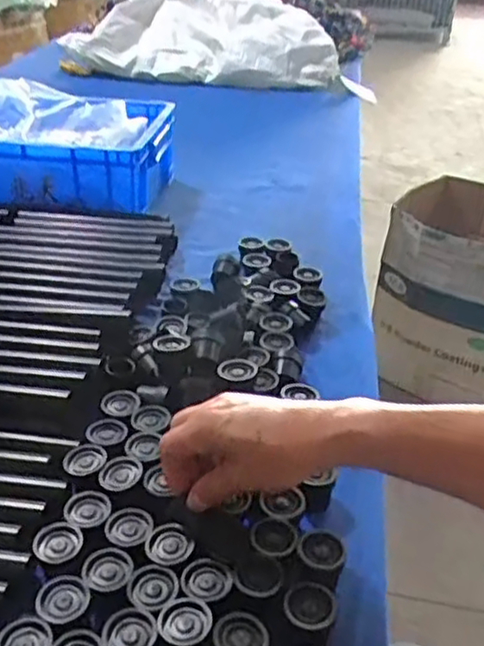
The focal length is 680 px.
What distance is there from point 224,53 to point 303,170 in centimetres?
52.8

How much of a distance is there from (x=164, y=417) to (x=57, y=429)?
9.5 cm

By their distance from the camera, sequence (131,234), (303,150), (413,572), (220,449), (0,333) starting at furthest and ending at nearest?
1. (413,572)
2. (303,150)
3. (131,234)
4. (0,333)
5. (220,449)

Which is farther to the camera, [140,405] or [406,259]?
[406,259]

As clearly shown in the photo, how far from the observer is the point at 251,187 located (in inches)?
43.25

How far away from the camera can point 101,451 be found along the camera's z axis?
570 mm

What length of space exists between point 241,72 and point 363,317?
3.104 ft

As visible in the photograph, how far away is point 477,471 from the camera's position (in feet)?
1.423

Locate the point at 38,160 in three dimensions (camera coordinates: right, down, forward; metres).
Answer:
(-0.275, -0.219, 0.920)

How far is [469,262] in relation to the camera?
1.459m

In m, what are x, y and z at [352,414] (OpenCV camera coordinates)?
(0.073, 0.060, 0.451)

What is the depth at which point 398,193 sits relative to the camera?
9.298 feet

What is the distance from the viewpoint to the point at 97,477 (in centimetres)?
54.8

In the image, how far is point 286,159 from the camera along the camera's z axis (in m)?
1.160

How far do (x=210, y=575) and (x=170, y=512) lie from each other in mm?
62

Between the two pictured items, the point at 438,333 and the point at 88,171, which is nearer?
the point at 88,171

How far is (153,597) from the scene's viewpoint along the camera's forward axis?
0.458 meters

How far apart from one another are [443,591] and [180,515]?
967 mm

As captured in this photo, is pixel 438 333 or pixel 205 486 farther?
pixel 438 333

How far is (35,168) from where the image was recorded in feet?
3.041

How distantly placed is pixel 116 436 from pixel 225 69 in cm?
116.3

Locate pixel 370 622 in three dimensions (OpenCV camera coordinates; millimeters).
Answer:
(87, 203, 463)

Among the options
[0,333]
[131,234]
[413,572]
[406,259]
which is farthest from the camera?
[406,259]
